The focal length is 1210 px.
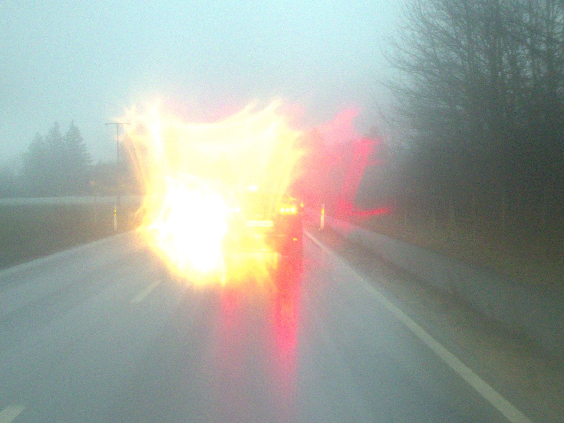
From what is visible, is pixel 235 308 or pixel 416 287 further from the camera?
pixel 235 308

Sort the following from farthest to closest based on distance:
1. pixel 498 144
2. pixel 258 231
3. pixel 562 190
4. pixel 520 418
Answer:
pixel 498 144 > pixel 562 190 > pixel 258 231 > pixel 520 418

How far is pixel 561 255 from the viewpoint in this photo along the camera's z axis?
31.6m

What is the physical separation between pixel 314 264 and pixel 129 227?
2783 centimetres

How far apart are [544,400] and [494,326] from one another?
190 inches

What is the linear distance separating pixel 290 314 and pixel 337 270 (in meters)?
1.27

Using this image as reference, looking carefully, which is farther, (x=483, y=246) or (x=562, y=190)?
(x=483, y=246)

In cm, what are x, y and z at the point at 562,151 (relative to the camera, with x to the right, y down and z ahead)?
(798, -171, 3446)

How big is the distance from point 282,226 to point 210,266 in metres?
1.59

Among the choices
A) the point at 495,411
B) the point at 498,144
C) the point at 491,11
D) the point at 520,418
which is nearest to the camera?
the point at 520,418

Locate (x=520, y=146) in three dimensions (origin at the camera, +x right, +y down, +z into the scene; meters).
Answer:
(6.88, -1.85, 34.83)

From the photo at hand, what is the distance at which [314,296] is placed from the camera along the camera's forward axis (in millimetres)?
23545

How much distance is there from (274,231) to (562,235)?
1582 centimetres

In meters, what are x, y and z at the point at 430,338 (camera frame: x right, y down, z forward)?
(1.55, 1.32, 12.58)

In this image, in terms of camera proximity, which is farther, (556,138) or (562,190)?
(556,138)

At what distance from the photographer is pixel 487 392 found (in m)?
9.37

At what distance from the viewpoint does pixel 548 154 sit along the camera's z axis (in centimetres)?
3400

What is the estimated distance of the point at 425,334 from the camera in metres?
13.4

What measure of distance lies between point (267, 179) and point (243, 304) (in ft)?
8.05

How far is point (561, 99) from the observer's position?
35.7 m

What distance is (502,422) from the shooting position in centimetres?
839

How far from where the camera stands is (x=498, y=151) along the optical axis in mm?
36764

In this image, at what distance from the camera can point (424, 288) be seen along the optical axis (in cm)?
2087
